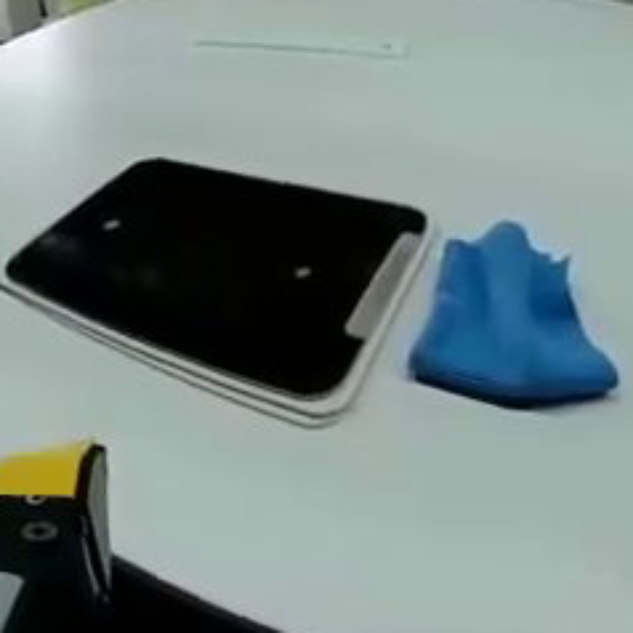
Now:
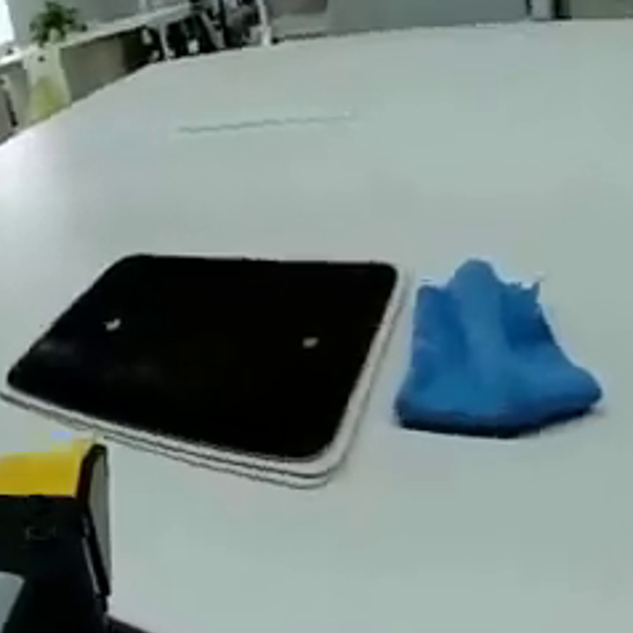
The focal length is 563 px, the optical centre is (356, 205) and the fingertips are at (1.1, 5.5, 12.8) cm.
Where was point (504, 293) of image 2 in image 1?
[534, 263]
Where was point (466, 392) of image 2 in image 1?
[484, 355]
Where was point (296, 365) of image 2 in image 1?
[310, 297]
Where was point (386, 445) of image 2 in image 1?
[398, 396]
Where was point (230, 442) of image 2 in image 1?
[234, 368]
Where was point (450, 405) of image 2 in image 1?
[467, 366]
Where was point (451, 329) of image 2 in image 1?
[476, 287]
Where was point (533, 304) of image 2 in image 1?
[561, 280]
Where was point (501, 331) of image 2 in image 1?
[526, 299]
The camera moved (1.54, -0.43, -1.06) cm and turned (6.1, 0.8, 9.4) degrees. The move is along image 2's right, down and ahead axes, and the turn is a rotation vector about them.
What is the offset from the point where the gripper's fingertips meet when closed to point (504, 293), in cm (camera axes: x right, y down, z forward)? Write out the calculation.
In image 1: (534, 263)
Lens distortion: too large to triangulate
Depth ≈ 27.1 cm
Right of the camera ≈ 7.3 cm
Down from the camera ≈ 4.4 cm
From the fingertips = (right, down, depth) - fingertips = (7.3, 4.4, 27.1) - (1.1, 5.5, 12.8) = (6.2, -1.1, 14.3) cm
Would the fingertips close on that exact spot? no
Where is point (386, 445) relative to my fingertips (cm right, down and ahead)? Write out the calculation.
In image 1: (398, 396)
Lens distortion: noticeable, but triangulation still works here
Corrected for the turn = (398, 396) rotated by (-6.1, -0.8, -9.4) degrees = (429, 456)
Disparity in x = 429 - 386 = 43 px
Pixels from centre = 429 - 356 = 73 px
Depth = (focal length · move right - pixels from centre · move ahead) / disparity = (563 · 1.54 - 73 · (-1.06)) / 43 = (867.02 - (-77.38)) / 43 = 944.4 / 43 = 22.0 cm
Right of the camera ≈ 1.3 cm
Down from the camera ≈ 10.0 cm
From the fingertips = (right, down, depth) - fingertips = (1.3, 10.0, 22.0) - (1.1, 5.5, 12.8) = (0.2, 4.5, 9.2) cm
Would the fingertips close on that exact spot? no
